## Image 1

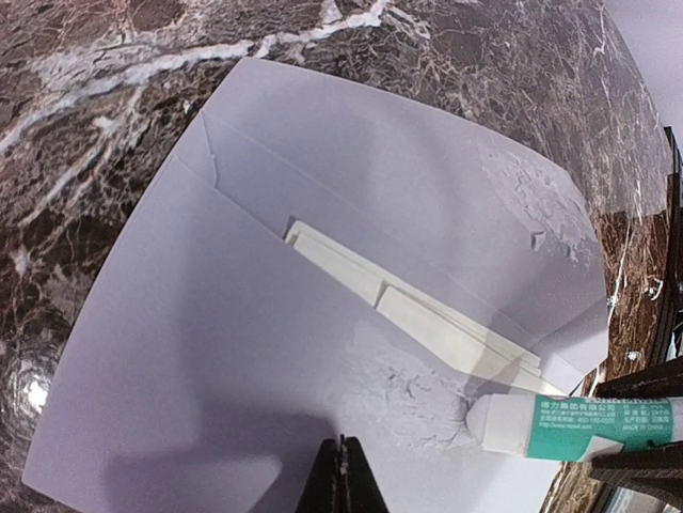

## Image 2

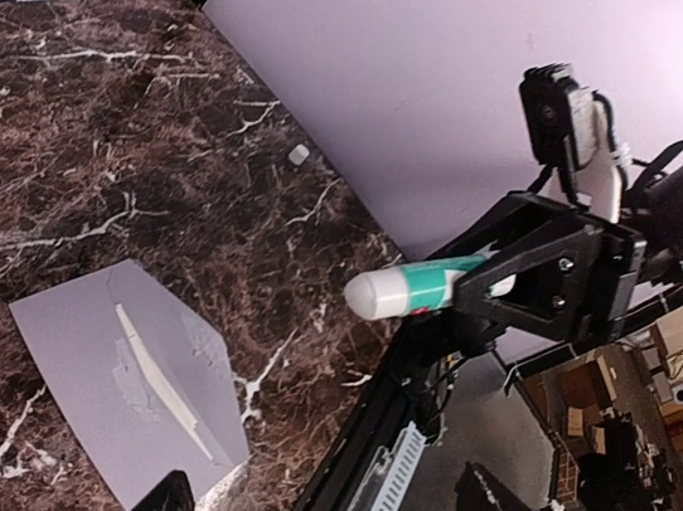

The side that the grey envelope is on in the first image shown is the left.
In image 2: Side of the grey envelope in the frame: left.
